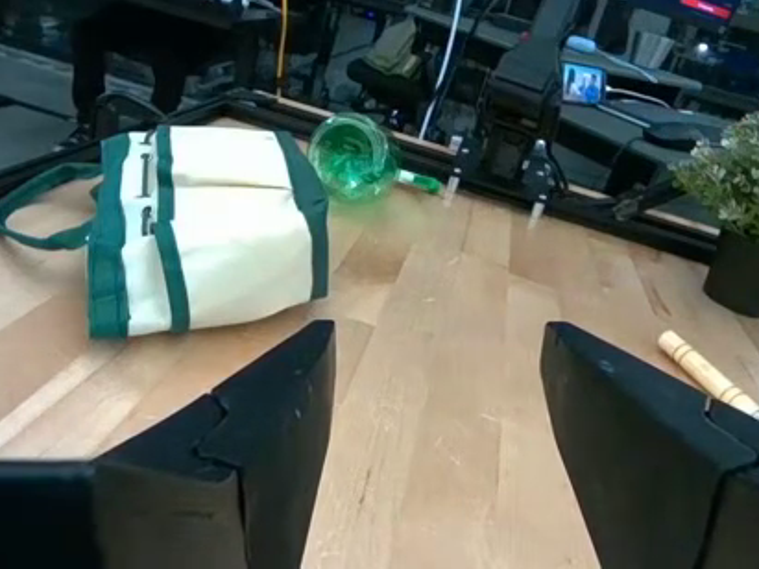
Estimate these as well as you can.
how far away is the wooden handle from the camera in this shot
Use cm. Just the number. 47.8
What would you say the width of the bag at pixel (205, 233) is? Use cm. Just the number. 18.5
